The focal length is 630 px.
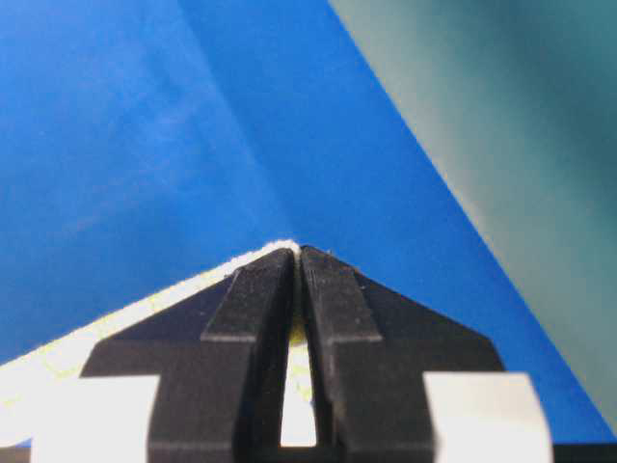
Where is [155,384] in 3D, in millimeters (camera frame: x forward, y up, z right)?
(74, -17, -18)

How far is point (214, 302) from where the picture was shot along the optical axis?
104 millimetres

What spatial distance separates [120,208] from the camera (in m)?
0.316

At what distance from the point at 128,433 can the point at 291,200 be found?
0.257 metres

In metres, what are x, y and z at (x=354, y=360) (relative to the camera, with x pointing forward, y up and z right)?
(0.081, -0.015, 0.006)

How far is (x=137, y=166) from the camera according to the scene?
12.76 inches

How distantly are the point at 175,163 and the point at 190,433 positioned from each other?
27.1 centimetres

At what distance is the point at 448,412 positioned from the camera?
71mm

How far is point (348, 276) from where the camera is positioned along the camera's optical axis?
12.1 centimetres

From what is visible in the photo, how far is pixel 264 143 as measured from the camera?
330mm

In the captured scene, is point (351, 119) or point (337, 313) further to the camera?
point (351, 119)

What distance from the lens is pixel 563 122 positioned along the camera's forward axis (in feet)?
1.080

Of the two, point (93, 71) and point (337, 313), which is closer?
point (337, 313)

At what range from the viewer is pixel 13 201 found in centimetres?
31.8

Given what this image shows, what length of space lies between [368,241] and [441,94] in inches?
3.73

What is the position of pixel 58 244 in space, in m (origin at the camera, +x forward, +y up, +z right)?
(0.309, -0.002, -0.122)

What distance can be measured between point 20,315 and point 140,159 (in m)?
0.096

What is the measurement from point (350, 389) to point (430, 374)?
10 millimetres

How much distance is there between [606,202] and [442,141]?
0.087m

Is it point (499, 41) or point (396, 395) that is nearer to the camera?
point (396, 395)

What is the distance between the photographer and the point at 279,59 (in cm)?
34.7
